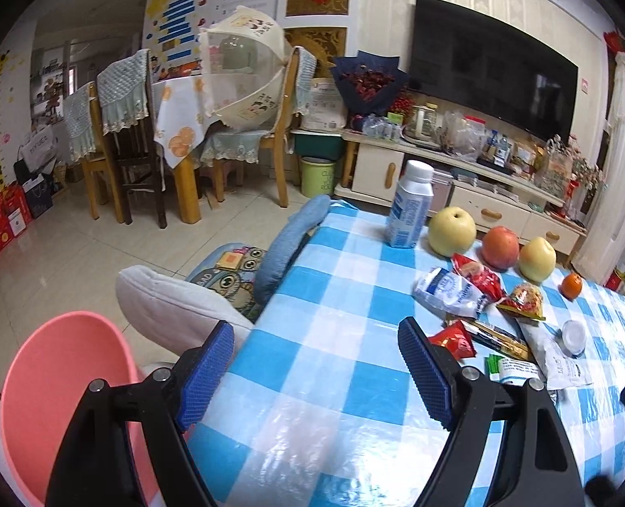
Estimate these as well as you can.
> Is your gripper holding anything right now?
No, the gripper is open and empty.
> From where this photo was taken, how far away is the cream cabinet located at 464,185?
1.171 metres, roughly.
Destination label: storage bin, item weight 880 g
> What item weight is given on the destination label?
The label gives an item weight of 880 g.
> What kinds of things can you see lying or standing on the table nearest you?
Fruit, a white bottle and small packets
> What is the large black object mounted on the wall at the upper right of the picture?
A television
